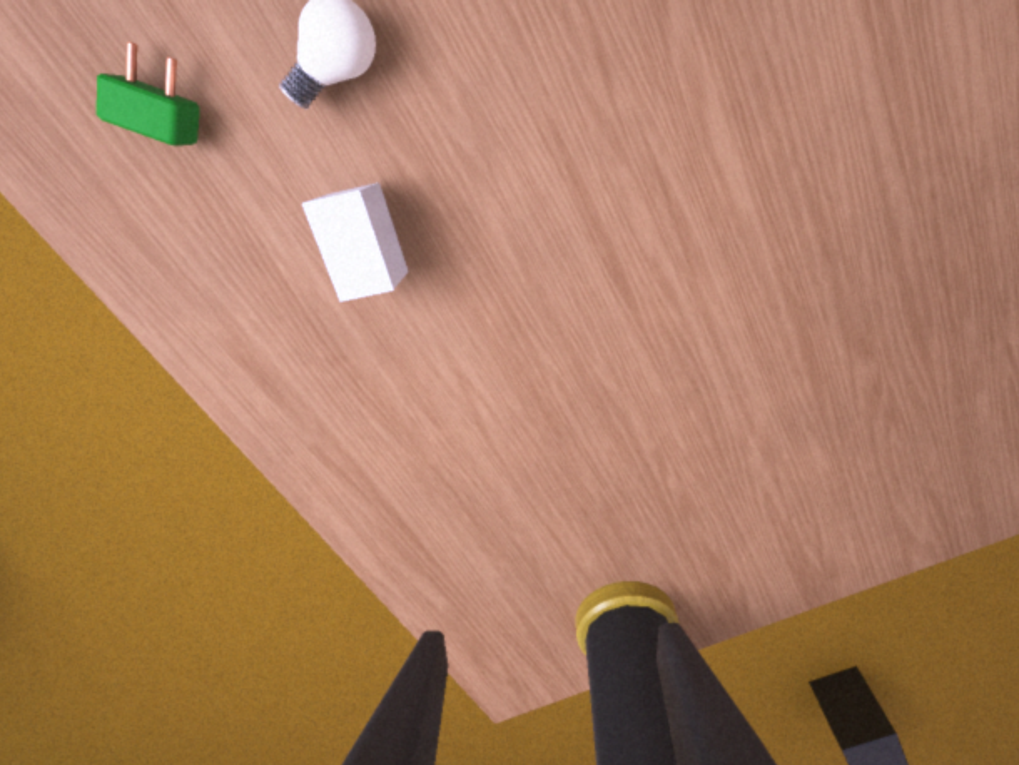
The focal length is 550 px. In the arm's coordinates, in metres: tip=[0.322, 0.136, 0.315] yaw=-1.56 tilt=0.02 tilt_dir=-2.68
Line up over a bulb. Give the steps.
Bulb: at (329, 49)
Spot straight below the gripper: (539, 290)
Error right in the image ~ -0.098 m
Error up in the image ~ 0.130 m
Image right, in the arm's axes = (cos(yaw), sin(yaw)) = (cos(-1.56), sin(-1.56)) = (0.011, -1.000)
Image up, in the arm's axes = (-sin(yaw), cos(yaw)) = (1.000, 0.011)
Move = error right * image right + error up * image up = -0.098 * (0.011, -1.000) + 0.130 * (1.000, 0.011) = (0.129, 0.099) m
New position = tip + move = (0.322, 0.136) + (0.129, 0.099) = (0.451, 0.235) m
Length of the move = sqrt(0.129**2 + 0.099**2) = 0.163 m
Lined up already (within 0.02 m)? 0.163 >= 0.02, so no
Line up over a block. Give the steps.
Block: at (358, 241)
Spot straight below the gripper: (539, 290)
Error right in the image ~ -0.098 m
Error up in the image ~ 0.041 m
Image right, in the arm's axes = (cos(yaw), sin(yaw)) = (cos(-1.56), sin(-1.56)) = (0.011, -1.000)
Image up, in the arm's axes = (-sin(yaw), cos(yaw)) = (1.000, 0.011)
Move = error right * image right + error up * image up = -0.098 * (0.011, -1.000) + 0.041 * (1.000, 0.011) = (0.040, 0.098) m
New position = tip + move = (0.322, 0.136) + (0.040, 0.098) = (0.362, 0.234) m
Length of the move = sqrt(0.040**2 + 0.098**2) = 0.106 m
Lined up already (within 0.02 m)? 0.106 >= 0.02, so no
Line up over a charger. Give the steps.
Charger: at (147, 104)
Spot straight below the gripper: (539, 290)
Error right in the image ~ -0.198 m
Error up in the image ~ 0.109 m
Image right, in the arm's axes = (cos(yaw), sin(yaw)) = (cos(-1.56), sin(-1.56)) = (0.011, -1.000)
Image up, in the arm's axes = (-sin(yaw), cos(yaw)) = (1.000, 0.011)
Move = error right * image right + error up * image up = -0.198 * (0.011, -1.000) + 0.109 * (1.000, 0.011) = (0.107, 0.199) m
New position = tip + move = (0.322, 0.136) + (0.107, 0.199) = (0.429, 0.335) m
Length of the move = sqrt(0.107**2 + 0.199**2) = 0.226 m
Lined up already (within 0.02 m)? 0.226 >= 0.02, so no
